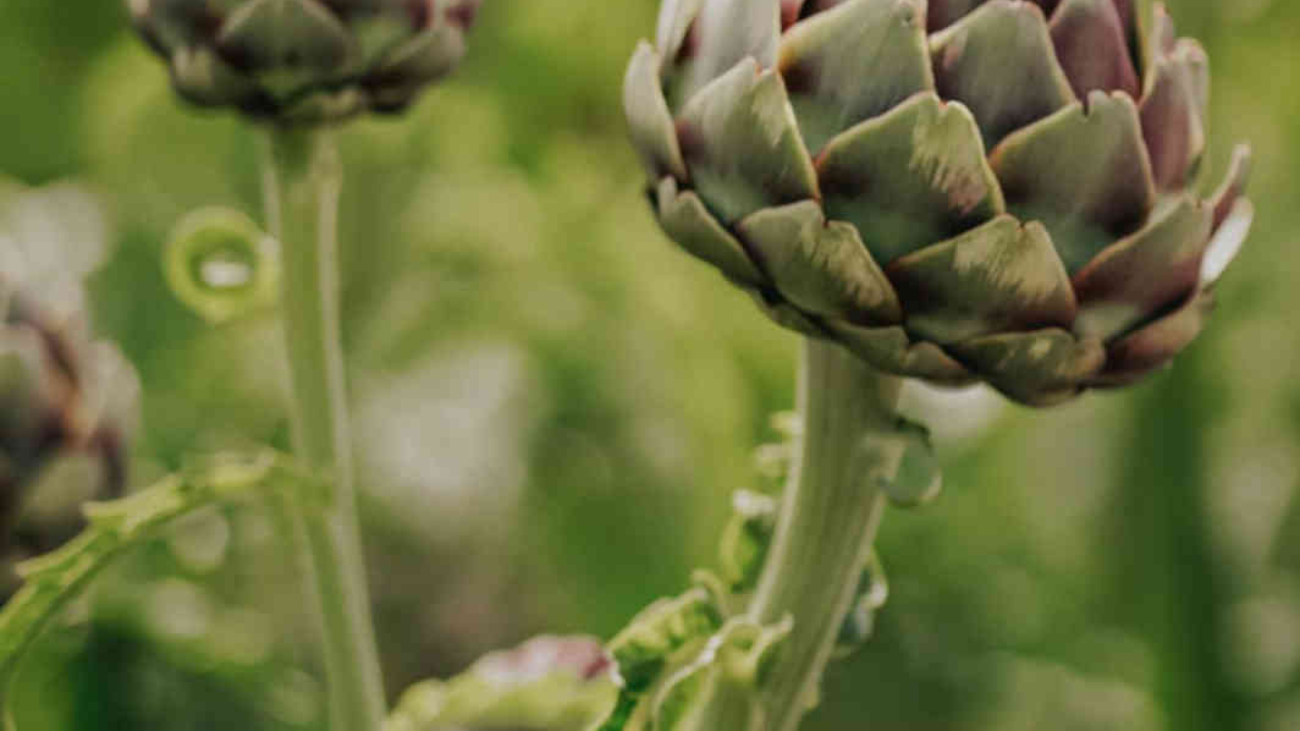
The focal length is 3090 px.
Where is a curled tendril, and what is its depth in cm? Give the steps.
Location: (221, 265)
Endpoints: (174, 229), (274, 303)
Apparent size = √((274 - 174)² + (303 - 229)²) = 124 px
Actual size ≈ 2.6 cm
Depth = focal length · actual size / apparent size = 3090 · 2.6 / 124 = 64.8 cm
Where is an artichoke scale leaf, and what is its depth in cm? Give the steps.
Location: (984, 282)
Endpoints: (897, 295), (1066, 274)
Apparent size = √((1066 - 897)² + (295 - 274)²) = 170 px
Actual size ≈ 2.8 cm
Depth = focal length · actual size / apparent size = 3090 · 2.8 / 170 = 50.9 cm
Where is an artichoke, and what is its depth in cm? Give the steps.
Location: (941, 137)
Endpoints: (660, 15), (1223, 265)
Apparent size = √((1223 - 660)² + (265 - 15)²) = 616 px
Actual size ≈ 10.4 cm
Depth = focal length · actual size / apparent size = 3090 · 10.4 / 616 = 52.2 cm
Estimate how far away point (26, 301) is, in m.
0.709
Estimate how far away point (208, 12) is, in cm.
60.9
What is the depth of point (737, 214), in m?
0.522
